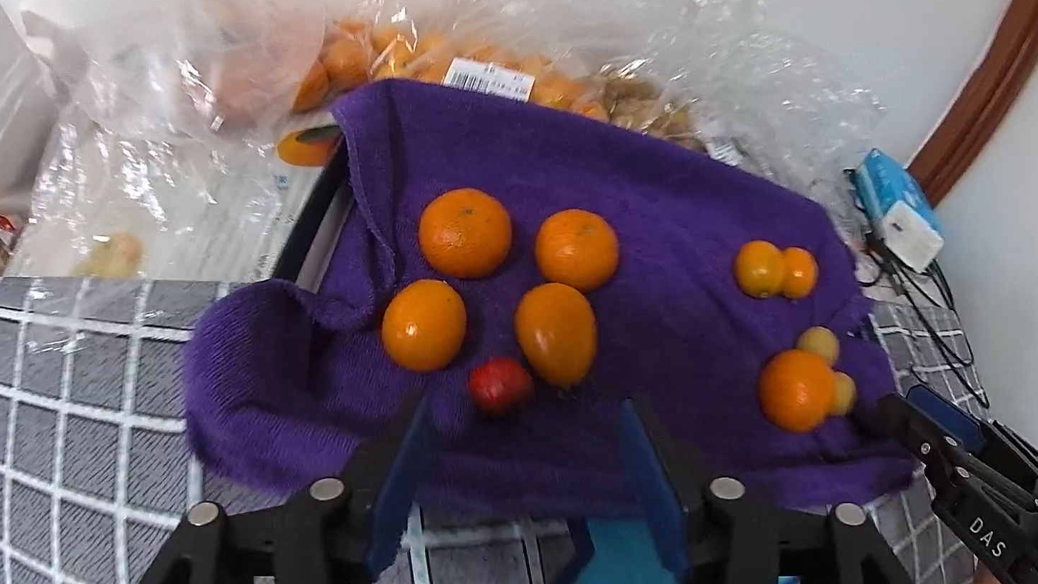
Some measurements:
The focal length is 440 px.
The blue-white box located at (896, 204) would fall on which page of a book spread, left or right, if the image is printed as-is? right
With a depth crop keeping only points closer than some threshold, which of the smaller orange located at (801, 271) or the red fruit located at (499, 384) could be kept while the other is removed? the red fruit
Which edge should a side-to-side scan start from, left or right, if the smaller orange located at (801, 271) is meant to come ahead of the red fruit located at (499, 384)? right
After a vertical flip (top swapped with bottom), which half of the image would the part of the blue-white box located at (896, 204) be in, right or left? right
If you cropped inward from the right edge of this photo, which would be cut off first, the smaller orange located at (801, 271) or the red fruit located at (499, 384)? the smaller orange
